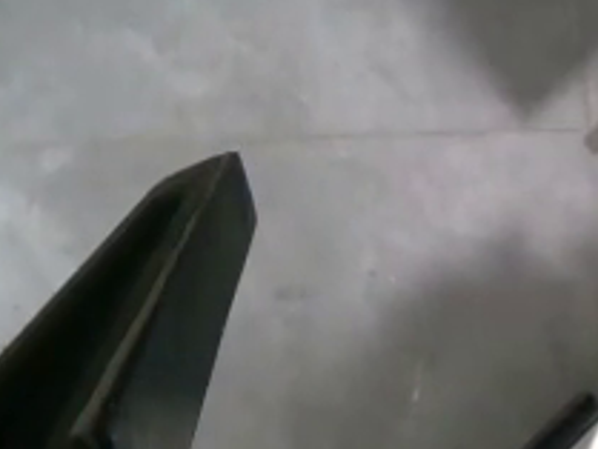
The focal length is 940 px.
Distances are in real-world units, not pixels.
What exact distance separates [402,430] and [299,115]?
280mm

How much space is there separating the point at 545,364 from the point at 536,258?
92 mm

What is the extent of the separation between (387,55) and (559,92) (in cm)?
15.2

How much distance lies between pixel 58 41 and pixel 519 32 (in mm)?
382

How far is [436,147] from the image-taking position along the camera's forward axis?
2.618 ft

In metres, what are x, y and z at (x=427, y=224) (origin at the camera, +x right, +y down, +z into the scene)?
(0.111, 0.000, 0.795)

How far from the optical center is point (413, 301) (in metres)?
0.794

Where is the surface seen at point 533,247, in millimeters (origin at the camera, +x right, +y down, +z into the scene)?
(201, 20, 785)

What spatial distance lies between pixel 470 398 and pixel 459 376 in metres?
0.022

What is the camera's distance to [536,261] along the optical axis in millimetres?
785

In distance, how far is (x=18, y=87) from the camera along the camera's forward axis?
2.746ft

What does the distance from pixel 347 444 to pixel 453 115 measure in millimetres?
293

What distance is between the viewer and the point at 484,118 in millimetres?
795

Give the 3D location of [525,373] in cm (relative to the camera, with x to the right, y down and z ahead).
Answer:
(19.2, 12.8, 78.0)

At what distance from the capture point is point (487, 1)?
80.0 centimetres

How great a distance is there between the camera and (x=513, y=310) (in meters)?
0.785

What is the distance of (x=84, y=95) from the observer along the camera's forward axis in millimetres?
831

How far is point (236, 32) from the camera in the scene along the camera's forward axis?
2.692 ft
